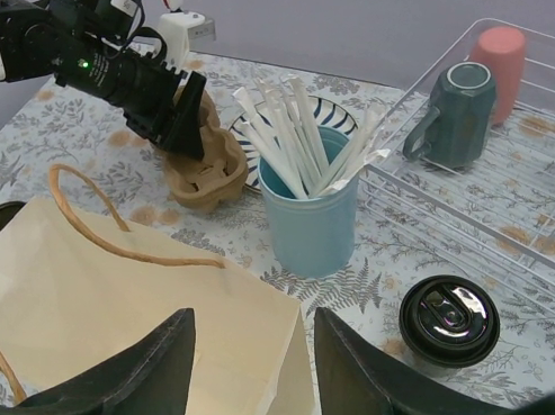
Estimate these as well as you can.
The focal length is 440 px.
Q1. Would a person carrying the striped plate at 330,114 over to the bag at 62,296 have to move it toward the right or the left side of the photo?
A1. Left.

Q2. Based on the photo, is the dark coffee cup at 448,138 narrow enough to grip with fingers that open to 2 in? Return a boolean.
A2. False

Q3. Answer up or down. In the frame, which way is the bag at 62,296 from the striped plate at 330,114?
A3. Down.

Q4. which direction in depth does the bag at 62,296 travel to get to the dark coffee cup at 448,138: farther from the camera or closer to it?
A4. Farther.

Q5. Toward the bag at 62,296: does the striped plate at 330,114 go closer to the camera or farther from the camera?
A5. Closer.

Q6. Which way in the image, up or down, should the robot move the dark coffee cup at 448,138 to put it at the bag at 62,296?
A6. Down.

Q7. Please say which way the dark coffee cup at 448,138 must be moved horizontally for it to be centred in this photo.
A7. Left.

